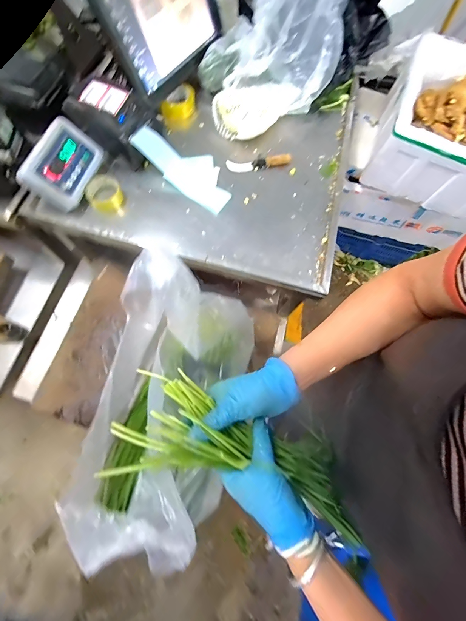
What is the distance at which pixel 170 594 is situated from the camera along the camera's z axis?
1237mm

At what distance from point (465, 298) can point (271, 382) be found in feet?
0.698

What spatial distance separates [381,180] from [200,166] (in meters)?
0.626

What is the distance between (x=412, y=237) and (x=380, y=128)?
1.482 ft

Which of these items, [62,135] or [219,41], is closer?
[62,135]

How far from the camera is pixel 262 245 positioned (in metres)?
0.732

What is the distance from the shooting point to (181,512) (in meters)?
0.553

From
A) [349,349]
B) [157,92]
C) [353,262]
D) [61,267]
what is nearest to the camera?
[349,349]

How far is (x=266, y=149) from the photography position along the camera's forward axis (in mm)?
843

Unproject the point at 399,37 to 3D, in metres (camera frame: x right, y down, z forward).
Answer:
(1.077, -1.773, 1.702)

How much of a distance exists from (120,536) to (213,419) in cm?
26.4

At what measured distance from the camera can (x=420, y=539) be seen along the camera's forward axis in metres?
0.271

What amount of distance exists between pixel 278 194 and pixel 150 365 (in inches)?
21.79

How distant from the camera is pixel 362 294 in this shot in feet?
1.297

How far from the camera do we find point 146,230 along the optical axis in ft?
2.450

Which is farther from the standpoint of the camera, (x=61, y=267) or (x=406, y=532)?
(x=61, y=267)

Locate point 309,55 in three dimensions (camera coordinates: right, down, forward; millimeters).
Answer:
(232, -782, 798)

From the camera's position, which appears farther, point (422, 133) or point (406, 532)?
point (422, 133)

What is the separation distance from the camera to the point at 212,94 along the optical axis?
0.870 m

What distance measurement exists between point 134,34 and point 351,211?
94.2 centimetres

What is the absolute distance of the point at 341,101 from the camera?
0.889 metres

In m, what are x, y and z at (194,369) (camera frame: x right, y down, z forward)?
(-0.095, 0.131, 0.732)

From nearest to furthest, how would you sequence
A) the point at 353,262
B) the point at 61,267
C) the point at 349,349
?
the point at 349,349 < the point at 61,267 < the point at 353,262
